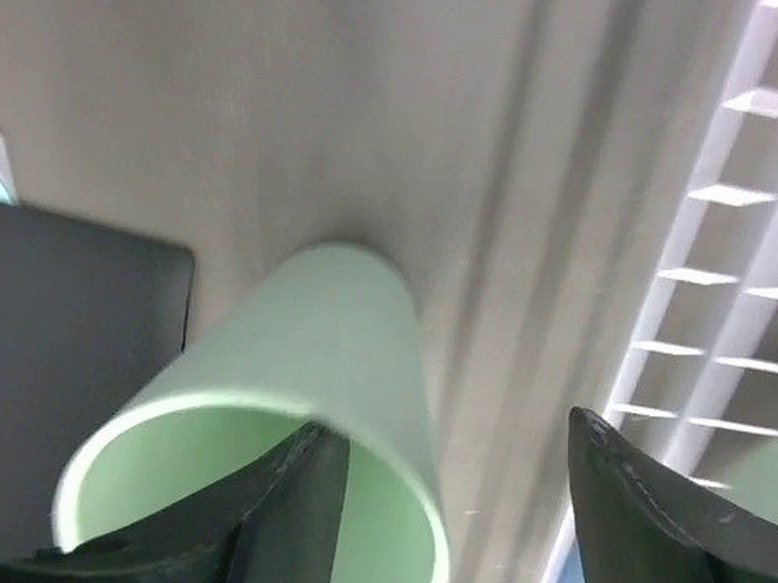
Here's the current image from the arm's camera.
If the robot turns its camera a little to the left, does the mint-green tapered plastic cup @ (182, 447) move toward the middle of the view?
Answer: Yes
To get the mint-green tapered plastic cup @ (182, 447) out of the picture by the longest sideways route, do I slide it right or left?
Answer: Right
